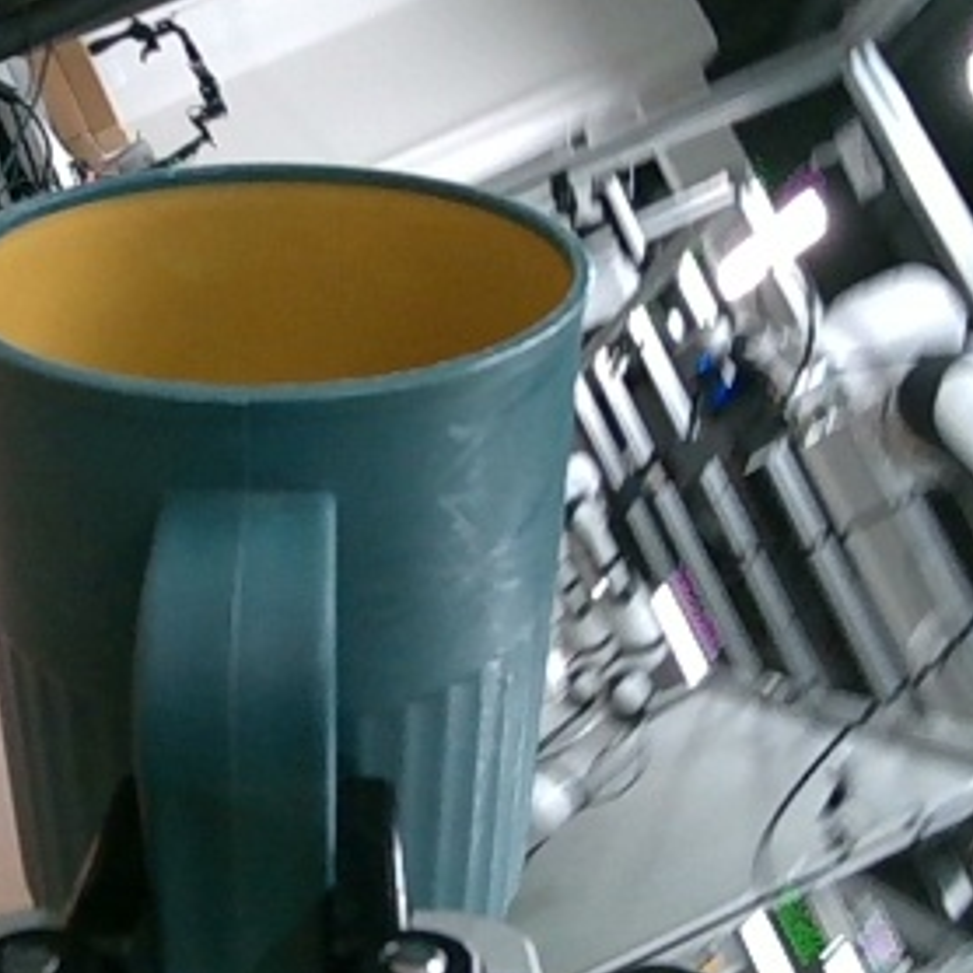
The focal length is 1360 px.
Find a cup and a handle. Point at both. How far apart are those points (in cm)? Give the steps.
Cup: pixel (267, 397), depth ~ 12.3 cm
Handle: pixel (236, 607), depth ~ 11.5 cm
Offset across the image ~ 1.8 cm
Depth offset = 12.3 - 11.5 = 0.8 cm
Straight-line distance = sqrt(offset across the image**2 + depth offset**2) = sqrt(1.8**2 + 0.8**2) = 2.0 cm
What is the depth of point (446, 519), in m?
0.13
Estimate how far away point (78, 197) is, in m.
0.18
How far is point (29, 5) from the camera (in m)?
1.38
